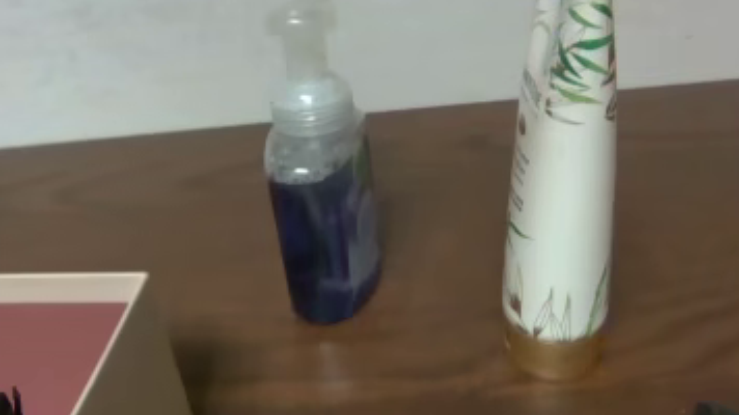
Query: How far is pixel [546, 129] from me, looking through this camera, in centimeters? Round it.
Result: Roughly 27 cm from the viewpoint.
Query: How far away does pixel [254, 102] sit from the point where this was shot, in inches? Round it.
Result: Close to 23 in.
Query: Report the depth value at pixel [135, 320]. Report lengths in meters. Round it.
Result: About 0.25 m.
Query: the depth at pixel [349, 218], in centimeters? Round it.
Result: That's 35 cm.
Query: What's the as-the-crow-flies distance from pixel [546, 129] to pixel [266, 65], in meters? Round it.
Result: Around 0.36 m.
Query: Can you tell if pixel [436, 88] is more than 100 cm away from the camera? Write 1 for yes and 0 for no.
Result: 0
